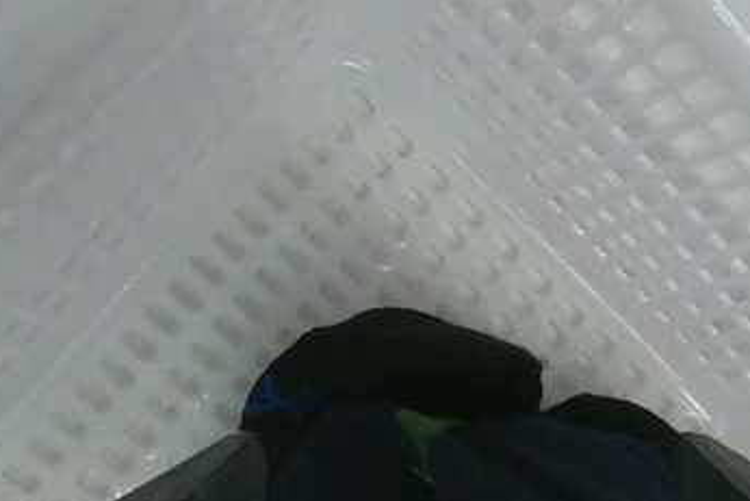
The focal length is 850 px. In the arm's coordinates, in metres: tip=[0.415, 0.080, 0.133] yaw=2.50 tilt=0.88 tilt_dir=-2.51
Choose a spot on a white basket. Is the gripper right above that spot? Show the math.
White basket: at (467, 72)
Where the gripper would land: (373, 405)
Error right in the picture ~ 0.027 m
Error up in the picture ~ 0.089 m
Picture right, in the arm's axes = (cos(yaw), sin(yaw)) = (cos(2.50), sin(2.50)) = (-0.801, 0.598)
Picture up, in the arm's axes = (-sin(yaw), cos(yaw)) = (-0.598, -0.801)
Move = error right * picture right + error up * picture up = 0.027 * (-0.801, 0.598) + 0.089 * (-0.598, -0.801) = (-0.075, -0.055) m
New position = tip + move = (0.415, 0.080) + (-0.075, -0.055) = (0.340, 0.025) m
Distance to move = sqrt((-0.075)**2 + (-0.055)**2) = 0.093 m
Lined up (within 0.02 m)? 0.093 >= 0.02, so no
